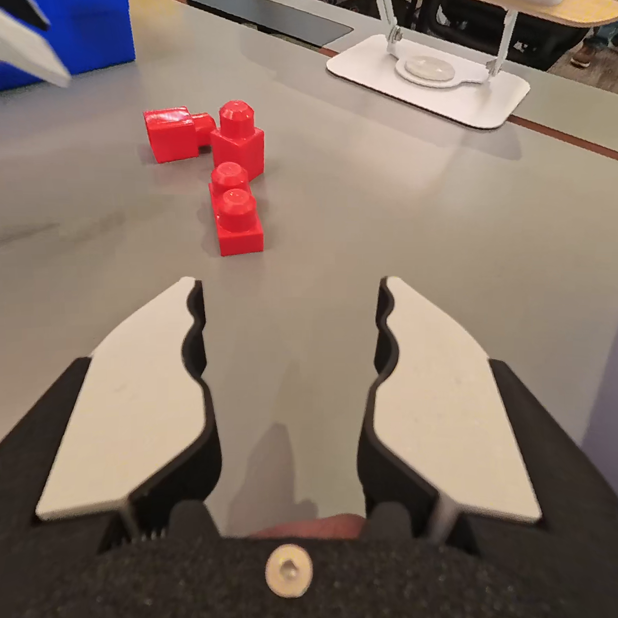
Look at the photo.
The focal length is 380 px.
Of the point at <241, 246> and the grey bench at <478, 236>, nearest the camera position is the point at <241, 246>.
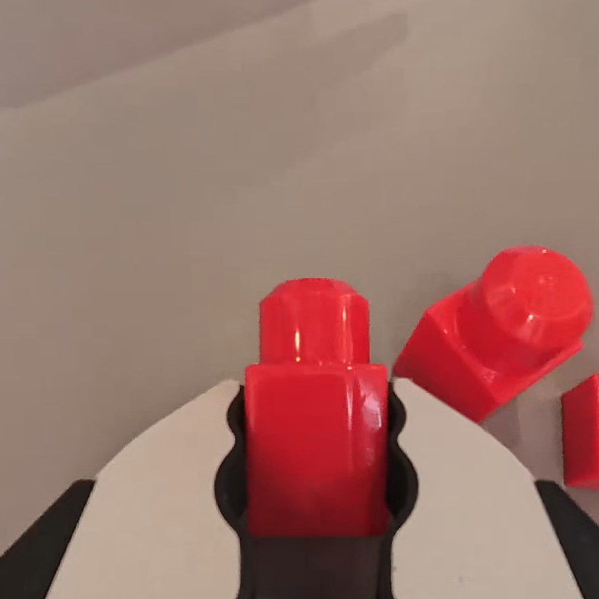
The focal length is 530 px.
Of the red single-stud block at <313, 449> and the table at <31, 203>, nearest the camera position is the red single-stud block.
